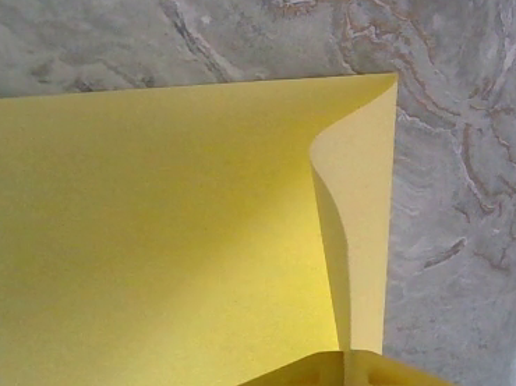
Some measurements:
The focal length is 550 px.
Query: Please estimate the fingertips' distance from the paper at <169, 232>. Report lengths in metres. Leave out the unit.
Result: 0.043
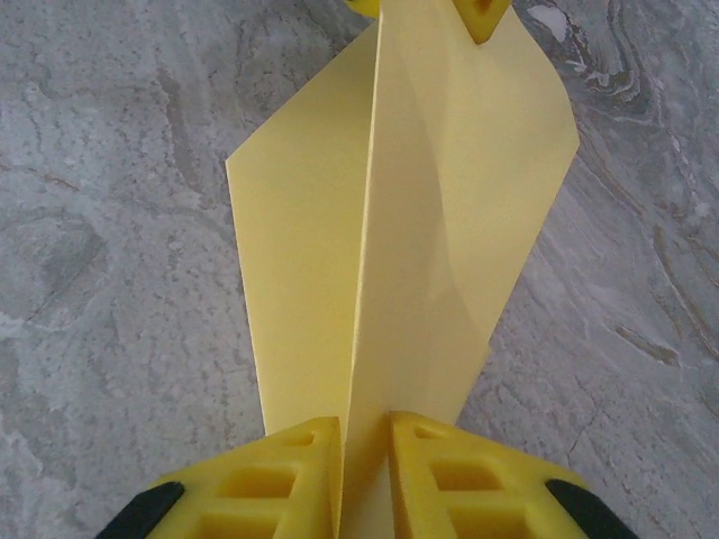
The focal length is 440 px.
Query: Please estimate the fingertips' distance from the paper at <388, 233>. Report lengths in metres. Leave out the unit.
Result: 0.047
